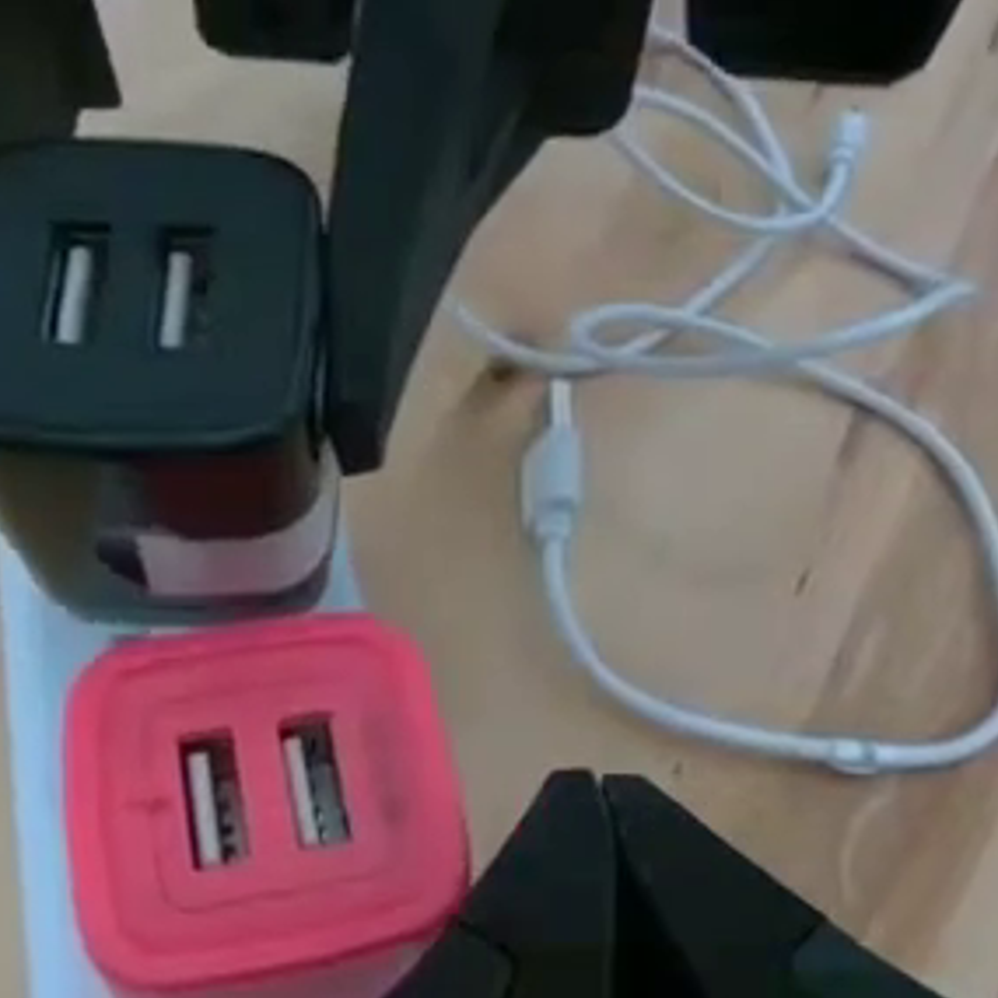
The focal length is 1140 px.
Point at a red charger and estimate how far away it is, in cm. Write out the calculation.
Pixel: (264, 796)
Endpoints: (70, 867), (459, 818)
Apparent size = sqrt((459 - 70)^2 + (867 - 818)^2) = 392 px
Actual size ≈ 3.2 cm
Depth = focal length * actual size / apparent size = 1140 * 3.2 / 392 = 9.3 cm
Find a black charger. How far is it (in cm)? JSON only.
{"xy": [124, 306], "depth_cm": 9.3}
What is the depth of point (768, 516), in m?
0.222
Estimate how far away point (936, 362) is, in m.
0.250
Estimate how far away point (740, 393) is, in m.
0.238
